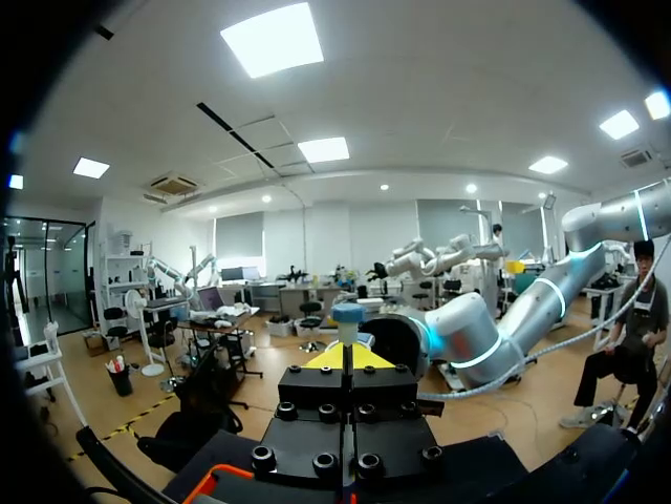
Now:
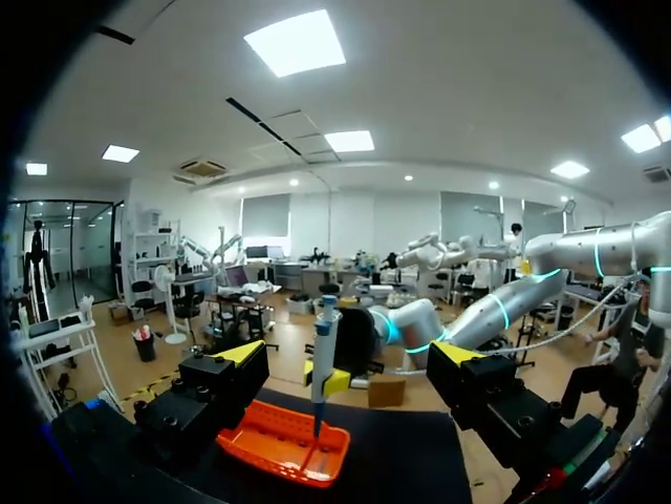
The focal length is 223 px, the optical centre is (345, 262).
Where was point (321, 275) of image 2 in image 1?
[300, 294]
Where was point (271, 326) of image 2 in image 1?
[252, 351]
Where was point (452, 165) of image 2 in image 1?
[429, 170]
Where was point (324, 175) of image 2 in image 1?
[297, 189]
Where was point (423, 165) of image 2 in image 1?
[399, 172]
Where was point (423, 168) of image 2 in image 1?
[399, 175]
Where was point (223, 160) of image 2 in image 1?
[194, 175]
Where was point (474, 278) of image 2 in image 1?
[461, 283]
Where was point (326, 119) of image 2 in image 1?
[301, 124]
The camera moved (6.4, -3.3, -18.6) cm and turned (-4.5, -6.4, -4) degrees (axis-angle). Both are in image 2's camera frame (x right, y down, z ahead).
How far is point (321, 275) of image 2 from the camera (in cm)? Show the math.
In image 1: (300, 294)
Lens distortion: small
With the camera's turn undone = (300, 294) rotated by (4.5, 6.4, 4) degrees = (324, 274)
Disparity in x = 324 - 321 = 3 px, too small to triangulate
Estimated depth ≈ 397.2 cm
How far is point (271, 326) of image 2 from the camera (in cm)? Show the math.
In image 1: (252, 351)
Lens distortion: too large to triangulate
Estimated depth ≈ 302.1 cm
